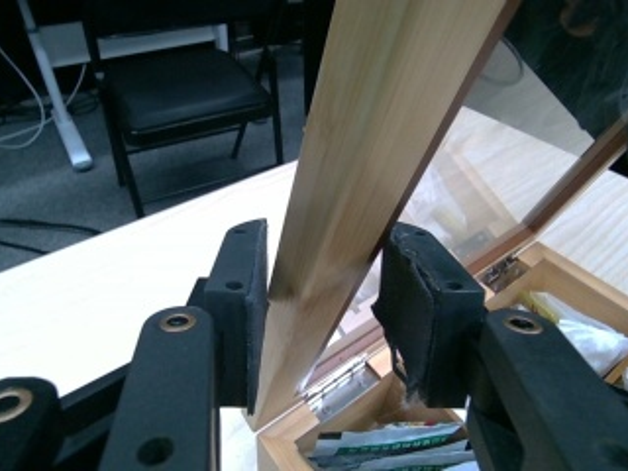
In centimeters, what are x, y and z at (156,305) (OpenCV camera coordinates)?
(-12.4, 5.5, 32.7)

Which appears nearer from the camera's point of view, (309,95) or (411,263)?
(411,263)

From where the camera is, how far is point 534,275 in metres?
0.290

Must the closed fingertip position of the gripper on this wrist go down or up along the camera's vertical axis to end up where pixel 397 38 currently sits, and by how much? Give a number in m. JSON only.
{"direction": "up", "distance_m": 0.034}

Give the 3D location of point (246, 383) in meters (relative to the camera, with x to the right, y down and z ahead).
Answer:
(-0.013, 0.027, 0.078)

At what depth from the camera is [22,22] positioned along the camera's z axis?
153.5 centimetres

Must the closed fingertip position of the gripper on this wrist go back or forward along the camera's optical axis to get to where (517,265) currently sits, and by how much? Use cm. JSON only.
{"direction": "forward", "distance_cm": 16.7}

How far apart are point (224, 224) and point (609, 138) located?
29.9 cm

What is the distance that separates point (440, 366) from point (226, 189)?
1.292 feet

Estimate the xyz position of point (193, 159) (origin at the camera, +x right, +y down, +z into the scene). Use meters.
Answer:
(-0.454, -0.283, 1.573)

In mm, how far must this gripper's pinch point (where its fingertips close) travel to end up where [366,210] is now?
35

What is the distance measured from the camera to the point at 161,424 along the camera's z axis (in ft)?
0.161

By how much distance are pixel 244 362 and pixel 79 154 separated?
1.663m

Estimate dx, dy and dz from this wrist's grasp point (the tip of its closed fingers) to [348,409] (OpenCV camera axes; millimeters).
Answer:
(13, 76, 91)

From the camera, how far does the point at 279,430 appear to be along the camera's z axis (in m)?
0.189

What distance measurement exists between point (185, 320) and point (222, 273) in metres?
0.014

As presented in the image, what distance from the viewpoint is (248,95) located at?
1.092 meters

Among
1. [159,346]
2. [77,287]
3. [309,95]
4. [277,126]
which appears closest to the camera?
[159,346]

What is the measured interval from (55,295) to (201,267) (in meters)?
0.115

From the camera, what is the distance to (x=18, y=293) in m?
0.325

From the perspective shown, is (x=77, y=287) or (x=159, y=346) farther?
(x=77, y=287)

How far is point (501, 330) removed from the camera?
67 millimetres

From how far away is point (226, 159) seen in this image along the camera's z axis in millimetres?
1585

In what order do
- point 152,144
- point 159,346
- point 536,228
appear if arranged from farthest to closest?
point 152,144 > point 536,228 > point 159,346

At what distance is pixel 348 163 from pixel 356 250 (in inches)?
0.97

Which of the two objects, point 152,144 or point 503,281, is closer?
point 503,281

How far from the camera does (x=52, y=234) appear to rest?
125.2 cm
